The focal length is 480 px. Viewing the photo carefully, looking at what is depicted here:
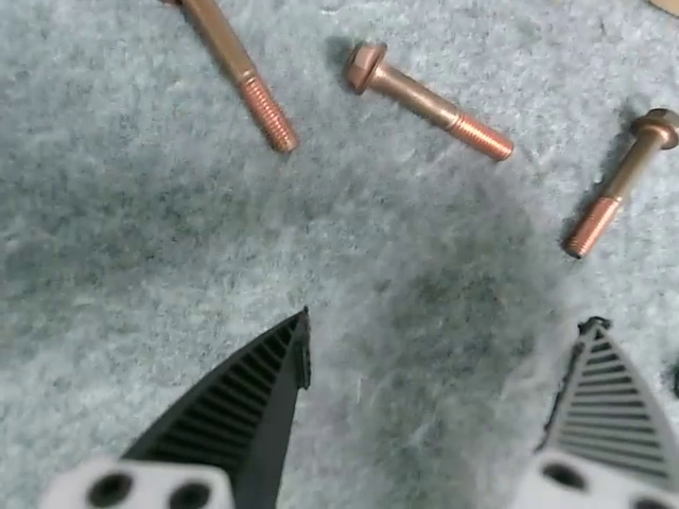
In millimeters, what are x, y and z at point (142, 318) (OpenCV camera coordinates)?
(-66, 22, 161)

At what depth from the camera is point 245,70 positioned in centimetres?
16.7

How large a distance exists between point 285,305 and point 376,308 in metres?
0.03

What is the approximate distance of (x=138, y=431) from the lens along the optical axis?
15.8 cm

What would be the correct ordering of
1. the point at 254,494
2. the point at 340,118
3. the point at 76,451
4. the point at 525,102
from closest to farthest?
1. the point at 254,494
2. the point at 76,451
3. the point at 340,118
4. the point at 525,102

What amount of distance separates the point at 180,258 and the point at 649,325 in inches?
7.79

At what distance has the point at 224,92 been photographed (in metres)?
0.17

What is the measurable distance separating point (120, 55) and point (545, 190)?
17.1 centimetres

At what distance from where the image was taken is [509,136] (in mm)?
200

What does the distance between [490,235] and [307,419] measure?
101 millimetres

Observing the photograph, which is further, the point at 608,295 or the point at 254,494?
the point at 608,295

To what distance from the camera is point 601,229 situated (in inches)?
7.90

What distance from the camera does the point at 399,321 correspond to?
182mm

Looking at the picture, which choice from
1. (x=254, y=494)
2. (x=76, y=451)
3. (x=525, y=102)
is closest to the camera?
(x=254, y=494)

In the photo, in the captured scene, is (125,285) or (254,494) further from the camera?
(125,285)

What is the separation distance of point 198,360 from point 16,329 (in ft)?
0.19

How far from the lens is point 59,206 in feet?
0.51

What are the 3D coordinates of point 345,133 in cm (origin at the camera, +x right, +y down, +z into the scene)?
(0.2, -4.6, 18.3)

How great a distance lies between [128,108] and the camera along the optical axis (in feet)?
0.54

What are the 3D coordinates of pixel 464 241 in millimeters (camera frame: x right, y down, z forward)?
(49, -5, 191)

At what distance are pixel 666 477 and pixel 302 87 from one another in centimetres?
15.8

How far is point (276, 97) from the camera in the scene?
17.7 cm
